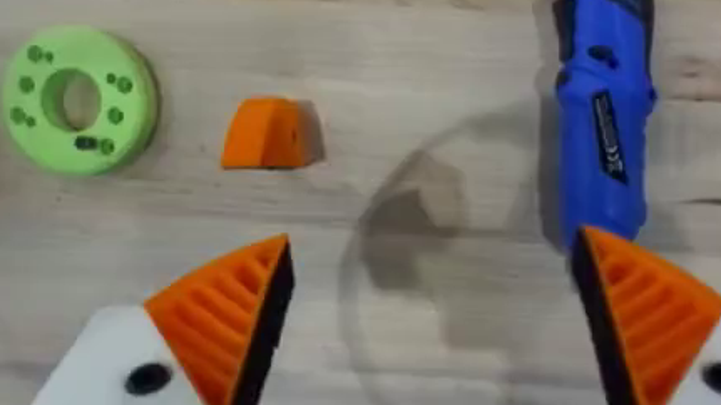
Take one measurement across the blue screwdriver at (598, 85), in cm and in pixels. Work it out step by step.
True span ≈ 5.0 cm
Edges: (557, 86), (651, 84)
Span in pixels = √((651 - 557)² + (86 - 84)²) = 94 px
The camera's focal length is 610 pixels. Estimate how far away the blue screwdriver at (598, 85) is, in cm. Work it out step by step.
Depth = focal length × true span / span in pixels = 610 × 5.0 / 94 = 32.4 cm
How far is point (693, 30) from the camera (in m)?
0.365
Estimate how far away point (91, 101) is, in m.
0.381
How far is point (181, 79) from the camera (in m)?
0.382
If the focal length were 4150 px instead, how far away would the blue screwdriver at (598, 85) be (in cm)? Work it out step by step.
Depth = focal length × true span / span in pixels = 4150 × 5.0 / 94 = 220.7 cm
